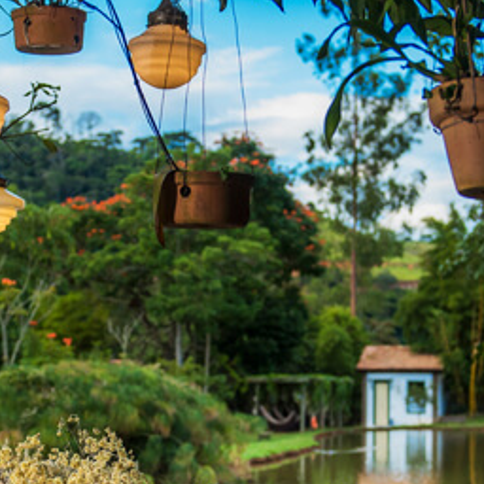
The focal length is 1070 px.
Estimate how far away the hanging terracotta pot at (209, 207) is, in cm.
284.0
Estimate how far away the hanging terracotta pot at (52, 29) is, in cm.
323.8
